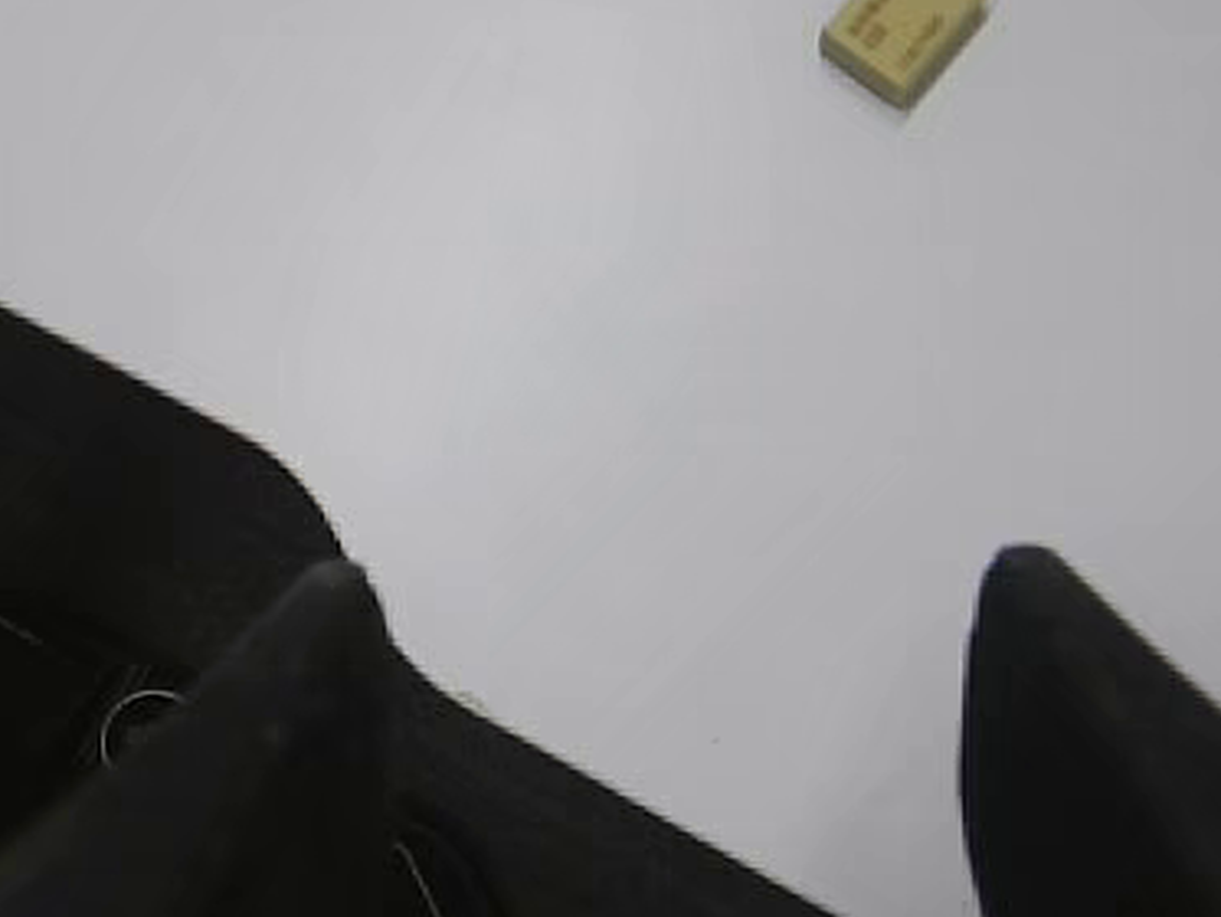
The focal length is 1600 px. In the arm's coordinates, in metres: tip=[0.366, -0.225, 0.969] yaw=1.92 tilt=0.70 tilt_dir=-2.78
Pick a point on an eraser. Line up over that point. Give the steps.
Eraser: pixel (918, 8)
Where the gripper would land: (687, 748)
Gap right in the image ≈ 0.049 m
Gap up in the image ≈ 0.147 m
Image right, in the arm's axes = (cos(yaw), sin(yaw)) = (cos(1.92), sin(1.92)) = (-0.342, 0.940)
Image up, in the arm's axes = (-sin(yaw), cos(yaw)) = (-0.940, -0.342)
Move = gap right × image right + gap up × image up = 0.049 × (-0.342, 0.940) + 0.147 × (-0.940, -0.342) = (-0.155, -0.004) m
New position = tip + move = (0.366, -0.225) + (-0.155, -0.004) = (0.211, -0.229) m
Length of the move = √((-0.155)² + (-0.004)²) = 0.155 m
Already lined up (within 0.02 m)? 0.155 ≥ 0.02, so no
